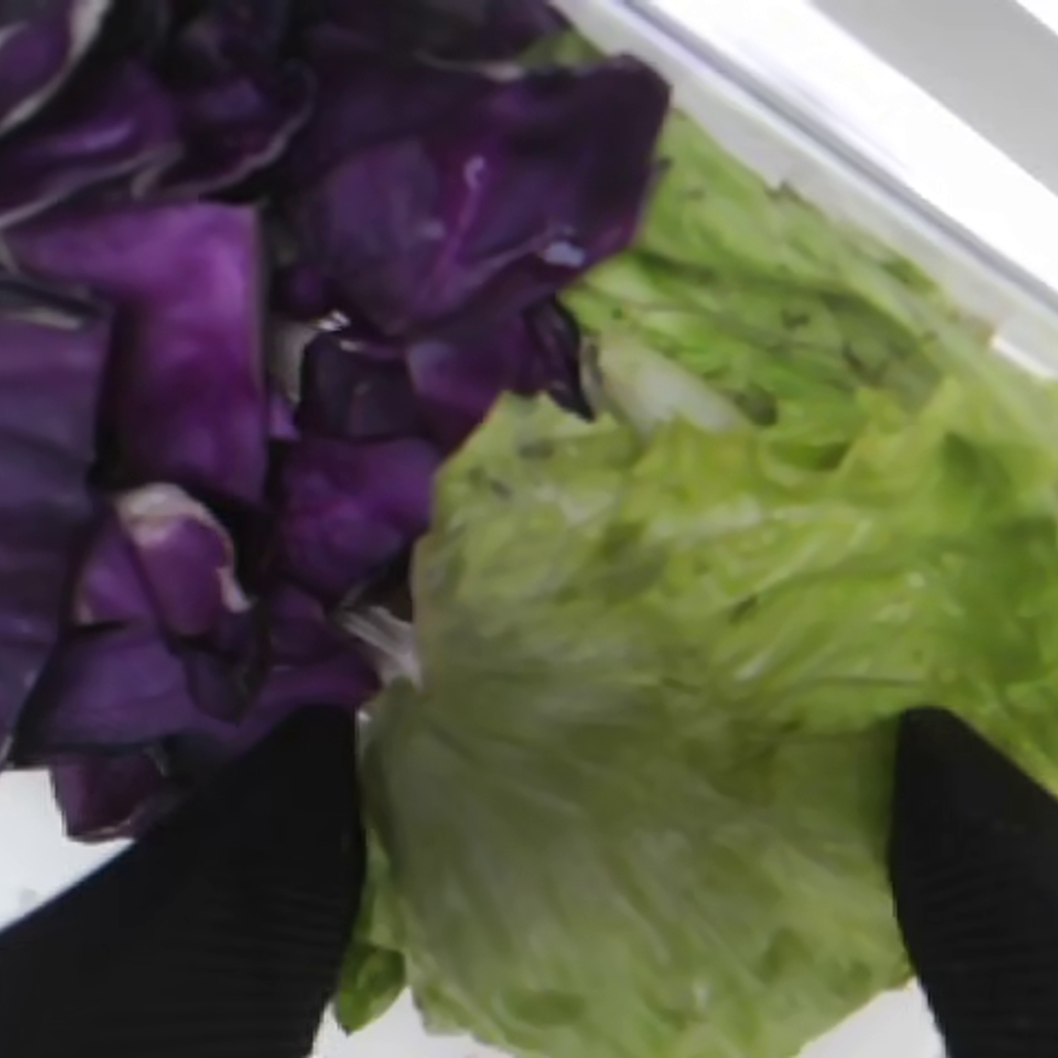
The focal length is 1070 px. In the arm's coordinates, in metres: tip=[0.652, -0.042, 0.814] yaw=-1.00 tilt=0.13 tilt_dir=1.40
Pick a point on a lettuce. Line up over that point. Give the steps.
Lettuce: pixel (801, 642)
Where the gripper would land: (628, 793)
Offset right in the picture ≈ 0.018 m
Offset up in the picture ≈ 0.019 m
Picture right, in the arm's axes = (cos(yaw), sin(yaw)) = (cos(-1.00), sin(-1.00)) = (0.540, -0.841)
Picture up, in the arm's axes = (-sin(yaw), cos(yaw)) = (0.841, 0.540)
Move = offset right * picture right + offset up * picture up = 0.018 * (0.540, -0.841) + 0.019 * (0.841, 0.540) = (0.026, -0.005) m
New position = tip + move = (0.652, -0.042) + (0.026, -0.005) = (0.678, -0.047) m
Distance to move = sqrt(0.026^2 + (-0.005)^2) = 0.026 m
Lined up already (within 0.02 m)? 0.026 >= 0.02, so no
